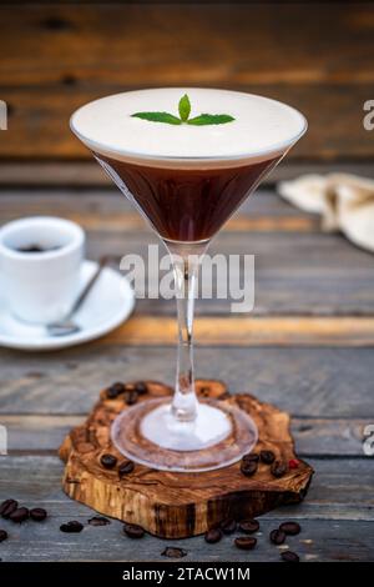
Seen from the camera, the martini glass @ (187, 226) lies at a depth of 0.728 m.
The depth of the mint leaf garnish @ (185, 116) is 0.715 m.
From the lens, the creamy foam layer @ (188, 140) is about 0.690 m away.
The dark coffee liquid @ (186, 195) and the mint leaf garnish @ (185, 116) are 0.040 m apart.
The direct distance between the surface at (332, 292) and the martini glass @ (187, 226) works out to 0.248 m.
